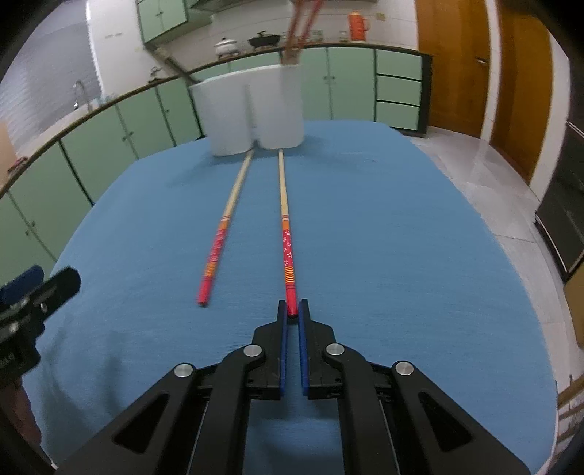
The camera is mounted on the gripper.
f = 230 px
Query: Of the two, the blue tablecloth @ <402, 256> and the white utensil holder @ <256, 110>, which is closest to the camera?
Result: the blue tablecloth
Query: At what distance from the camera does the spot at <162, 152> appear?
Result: ~0.399 meters
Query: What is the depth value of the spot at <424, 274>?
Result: ~0.139 meters
